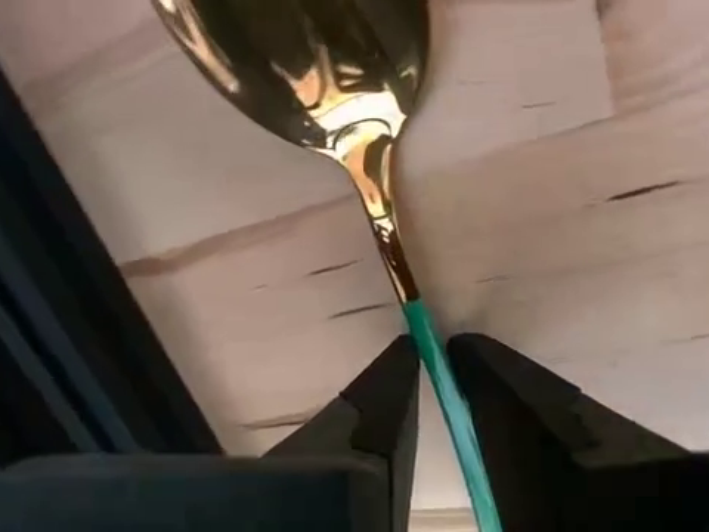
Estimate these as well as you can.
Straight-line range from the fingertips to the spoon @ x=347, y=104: 59 millimetres.
